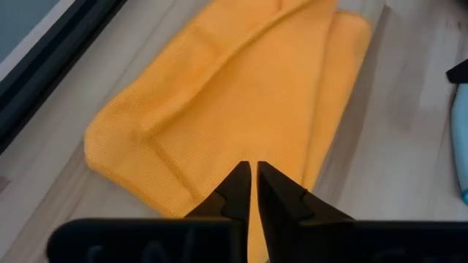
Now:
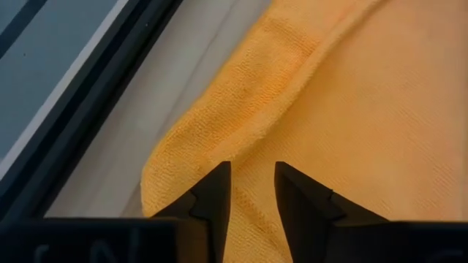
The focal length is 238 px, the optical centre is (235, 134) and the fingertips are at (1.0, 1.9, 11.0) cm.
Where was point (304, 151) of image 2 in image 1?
[209, 122]
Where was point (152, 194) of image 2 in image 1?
[94, 146]
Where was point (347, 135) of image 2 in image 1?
[240, 114]
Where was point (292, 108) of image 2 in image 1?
[202, 92]
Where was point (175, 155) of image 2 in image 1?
[114, 120]
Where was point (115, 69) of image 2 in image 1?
[65, 52]
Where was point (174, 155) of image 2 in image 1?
[113, 120]
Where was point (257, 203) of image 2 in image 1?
[175, 157]
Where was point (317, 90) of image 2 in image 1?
[222, 81]
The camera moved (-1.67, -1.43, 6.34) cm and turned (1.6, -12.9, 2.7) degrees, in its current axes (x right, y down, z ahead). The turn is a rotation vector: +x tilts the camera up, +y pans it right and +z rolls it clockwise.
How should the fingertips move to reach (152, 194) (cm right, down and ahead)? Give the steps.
Match in image 1: (94, 146)
Lens distortion: small
Without the rotation = (94, 146) rotated by (-1.6, 12.9, -2.7) degrees = (159, 156)
Shift in y = 156 - 194 = -38 px
Pixels from centre = 156 - 134 = 22 px
Depth = (focal length * move down - pixels from centre * move ahead) / shift = (238 * (-1.43) - 22 * 6.34) / (-38) = (-340.34 - 139.48) / (-38) = -479.82 / (-38) = 12.6 cm
Right of the camera = (x - centre x) * depth / focal length = (152 - 235) * 12.6 / 238 = -4.4 cm
Down from the camera = (y - centre y) * depth / focal length = (194 - 134) * 12.6 / 238 = 3.2 cm
From the fingertips = (right, down, depth) - fingertips = (-4.4, 3.2, 12.6) - (1.0, 1.9, 11.0) = (-5.4, 1.3, 1.6) cm
Between the fingers? no
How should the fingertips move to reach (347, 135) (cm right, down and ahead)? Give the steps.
Match in image 1: (240, 114)
Lens distortion: small
Without the rotation = (240, 114) rotated by (-1.6, 12.9, -2.7) degrees = (294, 119)
Shift in x = 294 - 347 = -53 px
Pixels from centre = 294 - 235 = 59 px
Depth = (focal length * move right - pixels from centre * move ahead) / shift = (238 * (-1.67) - 59 * 6.34) / (-53) = (-397.46 - 374.06) / (-53) = -771.52 / (-53) = 14.6 cm
Right of the camera = (x - centre x) * depth / focal length = (347 - 235) * 14.6 / 238 = 6.9 cm
Down from the camera = (y - centre y) * depth / focal length = (135 - 134) * 14.6 / 238 = 0.1 cm
From the fingertips = (right, down, depth) - fingertips = (6.9, 0.1, 14.6) - (1.0, 1.9, 11.0) = (5.9, -1.8, 3.6) cm
Between the fingers? no
